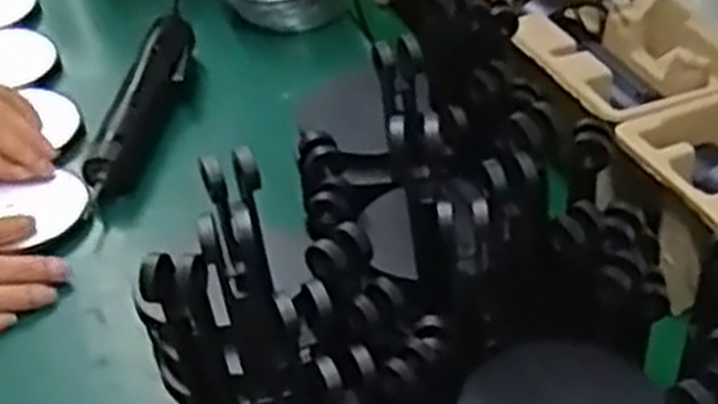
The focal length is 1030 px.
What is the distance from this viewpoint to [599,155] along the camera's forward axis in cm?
52.1

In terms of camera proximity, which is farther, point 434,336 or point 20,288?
point 20,288

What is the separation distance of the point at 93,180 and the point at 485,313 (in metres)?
0.342

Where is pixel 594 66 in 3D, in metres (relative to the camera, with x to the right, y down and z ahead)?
(0.159, -0.092, 0.689)

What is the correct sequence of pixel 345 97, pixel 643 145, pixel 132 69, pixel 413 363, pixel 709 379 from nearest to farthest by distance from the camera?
pixel 709 379
pixel 413 363
pixel 643 145
pixel 345 97
pixel 132 69

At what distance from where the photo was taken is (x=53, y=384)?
0.627 meters

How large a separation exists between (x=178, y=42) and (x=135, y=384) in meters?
0.345

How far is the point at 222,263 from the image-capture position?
1.510 feet

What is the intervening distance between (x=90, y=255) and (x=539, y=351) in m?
0.343

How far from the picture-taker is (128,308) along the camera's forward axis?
0.651 metres

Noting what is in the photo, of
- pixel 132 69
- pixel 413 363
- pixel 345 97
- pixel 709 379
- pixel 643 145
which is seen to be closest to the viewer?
pixel 709 379

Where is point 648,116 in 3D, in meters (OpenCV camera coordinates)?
(0.181, -0.054, 0.634)

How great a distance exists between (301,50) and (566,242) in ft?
1.589

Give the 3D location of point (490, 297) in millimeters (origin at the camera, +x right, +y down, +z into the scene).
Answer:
(67, 49, 523)

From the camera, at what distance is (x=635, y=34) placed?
2.474 feet

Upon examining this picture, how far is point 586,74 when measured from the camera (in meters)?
0.683

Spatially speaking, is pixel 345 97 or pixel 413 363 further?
pixel 345 97

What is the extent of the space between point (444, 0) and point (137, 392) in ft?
0.935

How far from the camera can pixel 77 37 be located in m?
0.947

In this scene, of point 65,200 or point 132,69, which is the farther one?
point 132,69

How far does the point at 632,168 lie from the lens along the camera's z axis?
63.9cm

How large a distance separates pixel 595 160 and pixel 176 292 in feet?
0.727

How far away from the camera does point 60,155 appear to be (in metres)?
0.785
